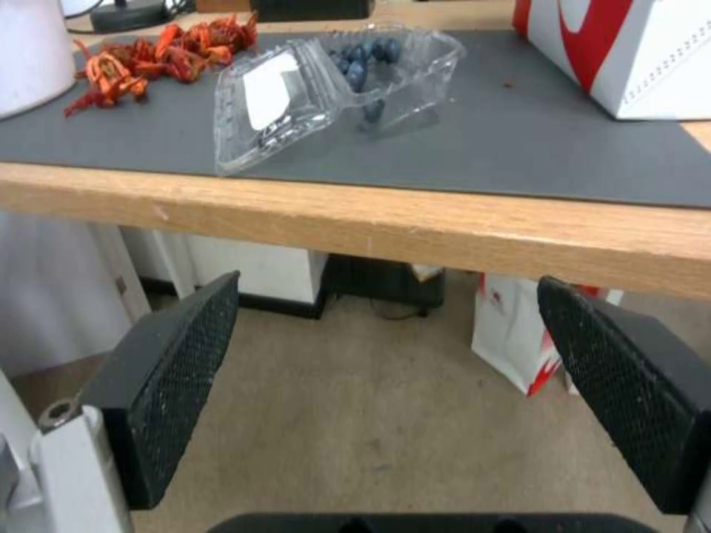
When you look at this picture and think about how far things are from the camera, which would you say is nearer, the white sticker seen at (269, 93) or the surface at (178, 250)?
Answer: the white sticker seen at (269, 93)
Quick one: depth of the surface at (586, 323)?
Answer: 94 millimeters.
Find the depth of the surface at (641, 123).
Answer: Around 291 millimeters.
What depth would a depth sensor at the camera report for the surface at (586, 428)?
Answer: The surface at (586, 428) sits about 969 millimeters away.
